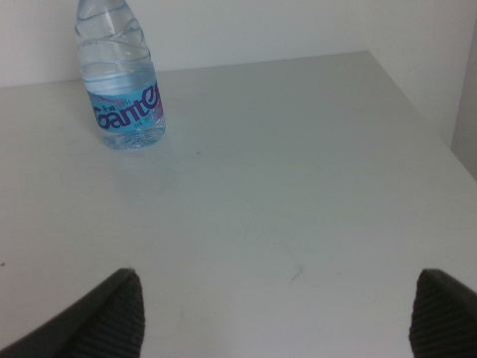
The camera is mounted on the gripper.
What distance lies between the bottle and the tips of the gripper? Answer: Around 34.8 centimetres
